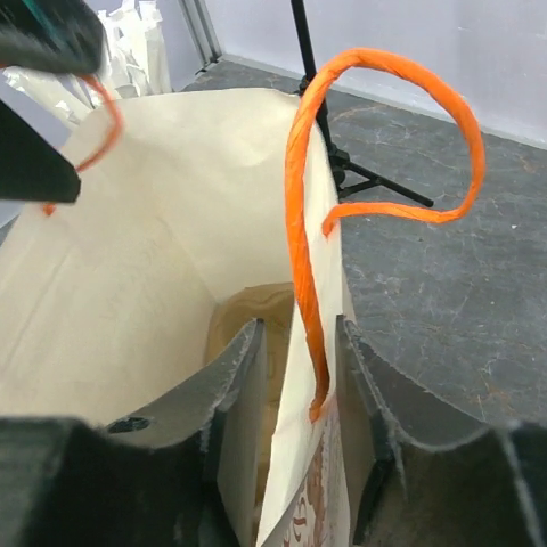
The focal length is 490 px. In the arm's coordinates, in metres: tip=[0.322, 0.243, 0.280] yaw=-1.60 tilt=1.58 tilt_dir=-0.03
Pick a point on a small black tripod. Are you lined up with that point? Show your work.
Small black tripod: at (352, 168)
Spot straight below the gripper: (368, 532)
Offset right in the image: about 0.015 m (measured parallel to the ground, though from here the point appears left of the landing spot)
Offset up in the image: about 0.376 m
Image right, in the arm's axes = (cos(yaw), sin(yaw)) = (cos(-1.60), sin(-1.60)) = (-0.029, -1.000)
Image up, in the arm's axes = (-sin(yaw), cos(yaw)) = (1.000, -0.029)
Move = offset right * image right + offset up * image up = 0.015 * (-0.029, -1.000) + 0.376 * (1.000, -0.029) = (0.376, -0.026) m
Target = tip + move = (0.322, 0.243) + (0.376, -0.026) = (0.698, 0.217) m
Distance to move = sqrt(0.376^2 + (-0.026)^2) = 0.377 m
Lined up (within 0.02 m)? 0.377 >= 0.02, so no
